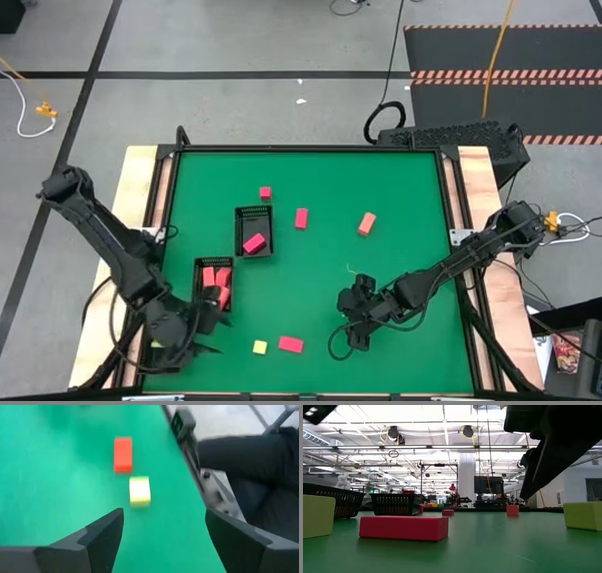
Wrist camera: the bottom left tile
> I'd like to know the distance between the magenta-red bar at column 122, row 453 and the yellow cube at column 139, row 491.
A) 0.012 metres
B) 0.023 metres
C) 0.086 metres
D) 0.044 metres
C) 0.086 metres
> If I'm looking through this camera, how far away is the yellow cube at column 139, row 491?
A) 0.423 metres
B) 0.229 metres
B) 0.229 metres
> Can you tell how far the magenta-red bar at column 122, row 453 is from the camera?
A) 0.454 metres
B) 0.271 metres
B) 0.271 metres
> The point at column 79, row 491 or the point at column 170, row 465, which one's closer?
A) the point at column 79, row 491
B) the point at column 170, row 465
A) the point at column 79, row 491
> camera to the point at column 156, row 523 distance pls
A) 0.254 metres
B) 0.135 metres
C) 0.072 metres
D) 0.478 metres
A) 0.254 metres
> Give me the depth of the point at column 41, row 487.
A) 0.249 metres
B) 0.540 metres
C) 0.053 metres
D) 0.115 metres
A) 0.249 metres
